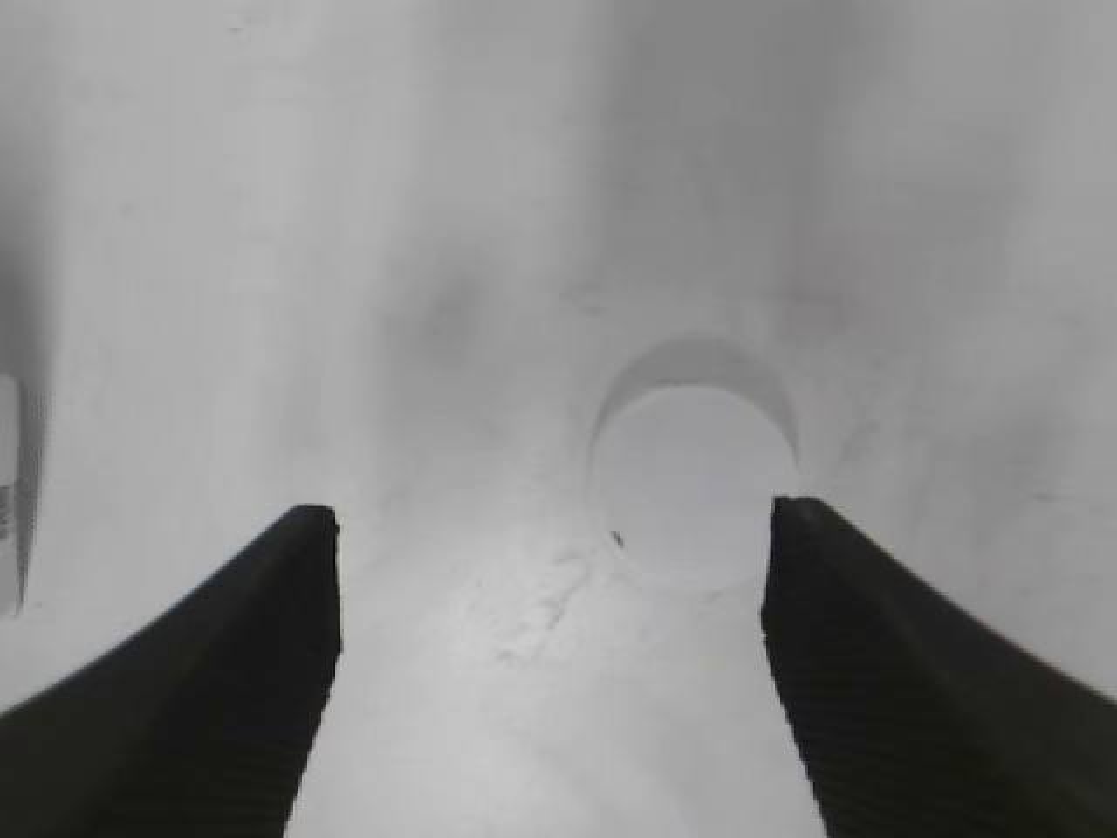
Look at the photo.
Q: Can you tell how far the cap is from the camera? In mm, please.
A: 152mm
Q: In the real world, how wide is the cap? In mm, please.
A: 37mm
